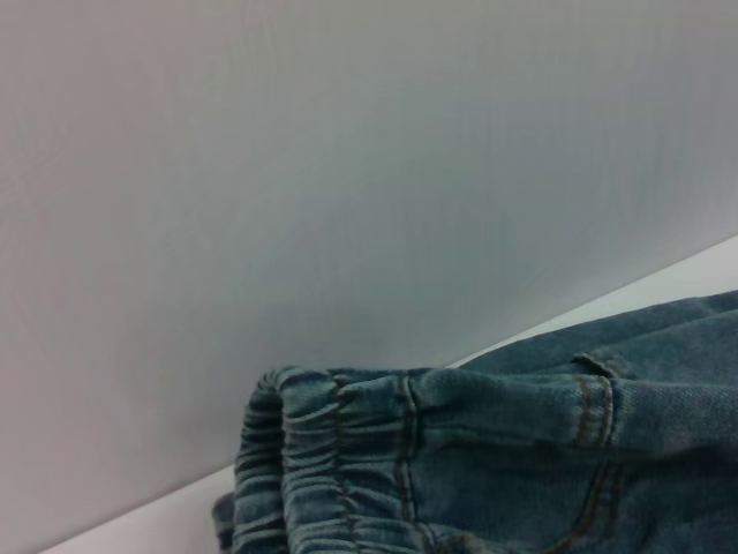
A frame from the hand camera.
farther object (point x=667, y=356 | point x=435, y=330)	Point x=435, y=330.
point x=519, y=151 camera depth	284 millimeters.
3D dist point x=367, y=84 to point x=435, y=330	129 millimeters.
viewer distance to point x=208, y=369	272 millimeters.
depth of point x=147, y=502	300 millimeters.
